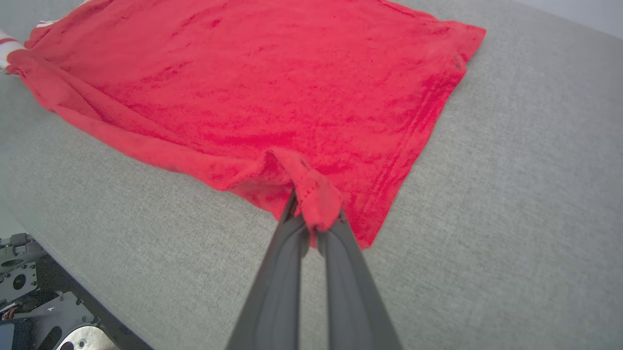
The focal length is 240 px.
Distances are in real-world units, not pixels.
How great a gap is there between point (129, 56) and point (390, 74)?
260mm

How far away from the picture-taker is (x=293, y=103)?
0.20 m

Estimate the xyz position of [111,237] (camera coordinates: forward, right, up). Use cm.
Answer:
(18.2, -15.5, -5.2)

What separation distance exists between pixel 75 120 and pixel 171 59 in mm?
100

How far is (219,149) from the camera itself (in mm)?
193

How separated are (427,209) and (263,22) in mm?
239

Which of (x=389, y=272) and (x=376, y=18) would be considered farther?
(x=376, y=18)

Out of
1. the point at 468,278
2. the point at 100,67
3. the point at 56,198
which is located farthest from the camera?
the point at 100,67

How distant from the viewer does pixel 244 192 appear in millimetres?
177

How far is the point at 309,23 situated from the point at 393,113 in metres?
0.13

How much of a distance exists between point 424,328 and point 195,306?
0.501ft

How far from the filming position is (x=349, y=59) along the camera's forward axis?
221 millimetres

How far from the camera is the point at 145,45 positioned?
0.24 m

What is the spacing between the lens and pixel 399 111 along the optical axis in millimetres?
197

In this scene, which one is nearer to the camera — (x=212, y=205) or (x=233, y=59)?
(x=212, y=205)

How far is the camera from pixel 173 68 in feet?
0.75

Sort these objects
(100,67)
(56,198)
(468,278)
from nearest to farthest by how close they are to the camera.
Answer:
1. (468,278)
2. (56,198)
3. (100,67)

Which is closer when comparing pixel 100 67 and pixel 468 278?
pixel 468 278

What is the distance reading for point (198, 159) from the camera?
18.1cm

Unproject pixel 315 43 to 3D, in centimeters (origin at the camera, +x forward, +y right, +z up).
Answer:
(23.2, 0.5, 12.5)

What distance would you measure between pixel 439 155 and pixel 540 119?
0.339 feet

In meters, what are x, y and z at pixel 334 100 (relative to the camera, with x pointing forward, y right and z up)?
(0.203, 0.020, 0.061)

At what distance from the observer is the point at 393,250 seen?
163 mm
